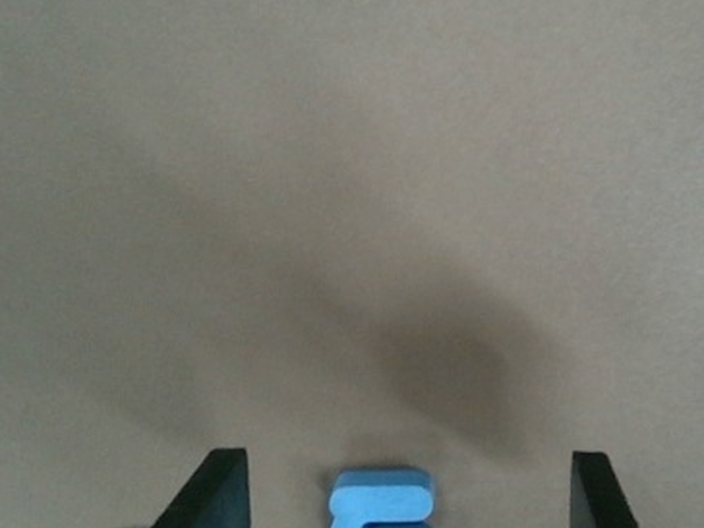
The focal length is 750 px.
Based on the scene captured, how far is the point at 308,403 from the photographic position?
0.18 metres

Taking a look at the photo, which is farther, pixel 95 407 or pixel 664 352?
pixel 95 407

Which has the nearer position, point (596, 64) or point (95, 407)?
point (596, 64)

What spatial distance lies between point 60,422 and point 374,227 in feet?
0.29

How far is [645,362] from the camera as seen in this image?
167 mm

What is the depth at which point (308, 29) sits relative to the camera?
0.530 ft

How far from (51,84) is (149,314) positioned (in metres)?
0.06

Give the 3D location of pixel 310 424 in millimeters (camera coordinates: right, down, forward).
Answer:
(-9, 38, 181)

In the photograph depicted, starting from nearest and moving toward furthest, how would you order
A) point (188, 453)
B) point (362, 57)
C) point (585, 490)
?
point (585, 490) < point (362, 57) < point (188, 453)

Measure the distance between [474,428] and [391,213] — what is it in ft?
0.18

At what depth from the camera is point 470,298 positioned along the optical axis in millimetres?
169

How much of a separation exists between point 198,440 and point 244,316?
0.03 m

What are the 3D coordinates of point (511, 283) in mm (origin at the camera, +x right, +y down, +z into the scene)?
(36, 4, 167)

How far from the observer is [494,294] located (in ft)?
0.55

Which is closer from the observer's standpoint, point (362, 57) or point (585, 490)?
point (585, 490)

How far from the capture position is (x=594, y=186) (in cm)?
16.0

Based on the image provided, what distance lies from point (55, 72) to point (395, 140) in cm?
7.6

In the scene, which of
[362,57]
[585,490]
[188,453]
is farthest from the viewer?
[188,453]

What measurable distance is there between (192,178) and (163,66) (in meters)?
0.03

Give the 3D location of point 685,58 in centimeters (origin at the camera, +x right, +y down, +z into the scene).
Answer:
(7.1, -4.4, 15.1)

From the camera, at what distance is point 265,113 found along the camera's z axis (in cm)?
16.7

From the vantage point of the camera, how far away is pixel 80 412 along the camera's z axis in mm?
188

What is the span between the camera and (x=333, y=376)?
0.18 metres
